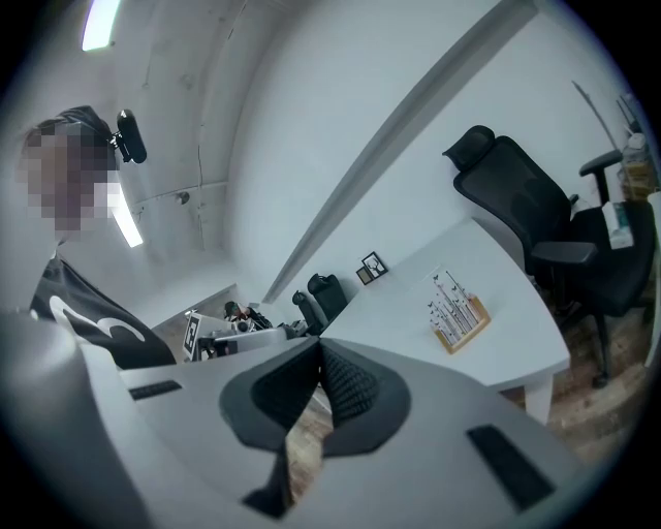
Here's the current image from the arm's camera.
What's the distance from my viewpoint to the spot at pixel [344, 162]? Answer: 91.8 cm.
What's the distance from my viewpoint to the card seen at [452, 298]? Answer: 23.1 cm.
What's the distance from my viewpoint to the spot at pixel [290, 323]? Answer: 275.4 cm.
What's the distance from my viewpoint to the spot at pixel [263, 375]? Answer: 6.2 cm.
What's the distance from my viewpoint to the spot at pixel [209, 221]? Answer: 225.3 cm.
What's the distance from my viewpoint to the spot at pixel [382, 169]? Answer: 92.9 cm.
